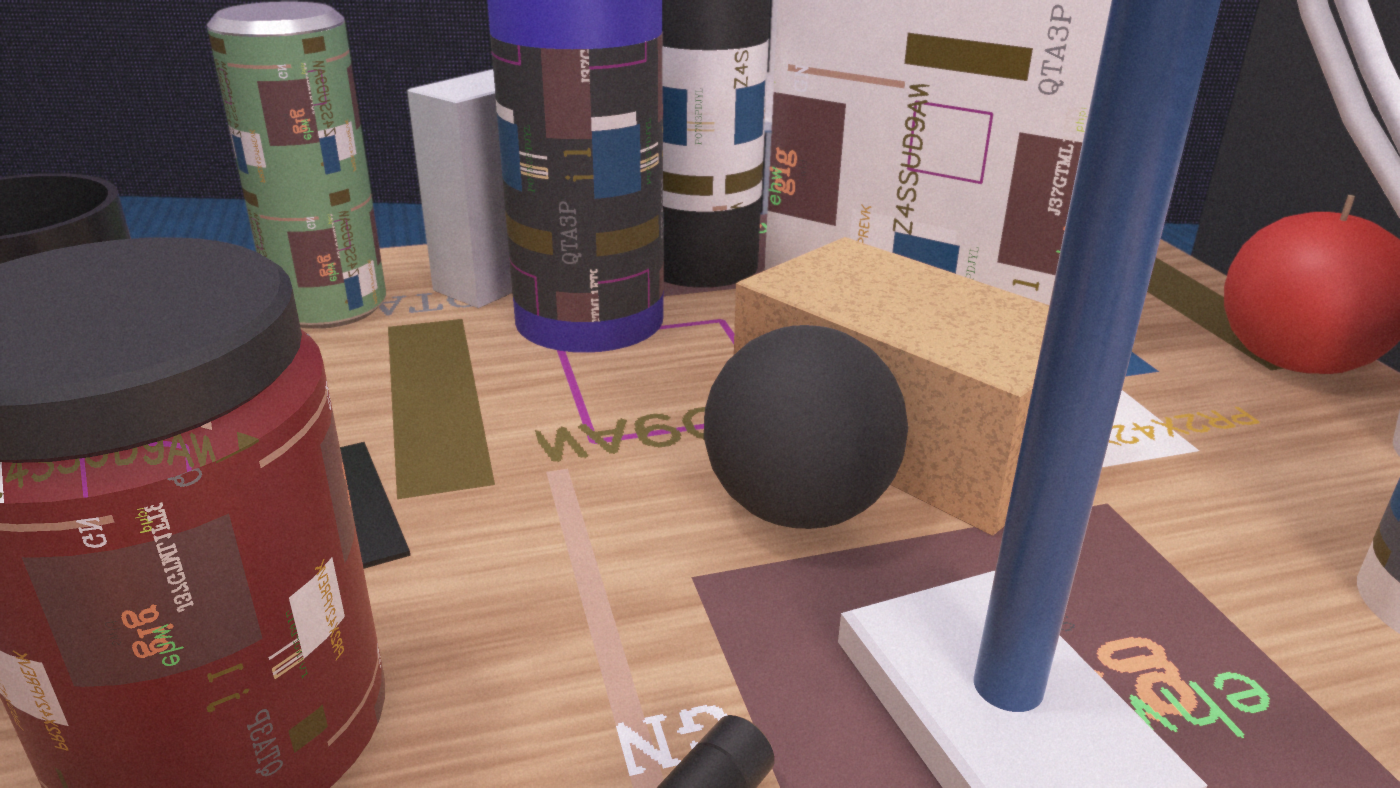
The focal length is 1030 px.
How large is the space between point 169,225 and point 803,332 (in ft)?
9.607

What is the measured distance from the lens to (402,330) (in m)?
0.468

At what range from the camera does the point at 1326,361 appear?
420mm

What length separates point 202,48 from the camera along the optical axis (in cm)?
278.2

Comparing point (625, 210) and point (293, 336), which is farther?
point (625, 210)

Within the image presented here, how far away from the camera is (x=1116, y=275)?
19.8 cm

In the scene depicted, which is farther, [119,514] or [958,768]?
[958,768]

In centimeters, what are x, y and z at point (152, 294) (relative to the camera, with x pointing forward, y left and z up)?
(20.9, 11.1, 2.0)

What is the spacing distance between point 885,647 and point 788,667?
0.030 m

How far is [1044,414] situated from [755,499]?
120 millimetres

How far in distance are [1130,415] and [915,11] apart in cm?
19.0

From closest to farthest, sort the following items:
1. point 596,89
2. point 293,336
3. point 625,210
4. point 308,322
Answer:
point 293,336 < point 596,89 < point 625,210 < point 308,322

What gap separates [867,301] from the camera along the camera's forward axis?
14.63 inches

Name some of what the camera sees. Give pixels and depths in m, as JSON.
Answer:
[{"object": "ball", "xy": [805, 427], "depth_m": 0.305}]

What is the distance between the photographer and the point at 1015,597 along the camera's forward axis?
0.792ft

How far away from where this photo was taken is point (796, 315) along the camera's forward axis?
14.55 inches

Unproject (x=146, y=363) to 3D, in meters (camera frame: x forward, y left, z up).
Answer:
(0.184, 0.099, 0.005)

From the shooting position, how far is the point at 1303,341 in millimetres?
417
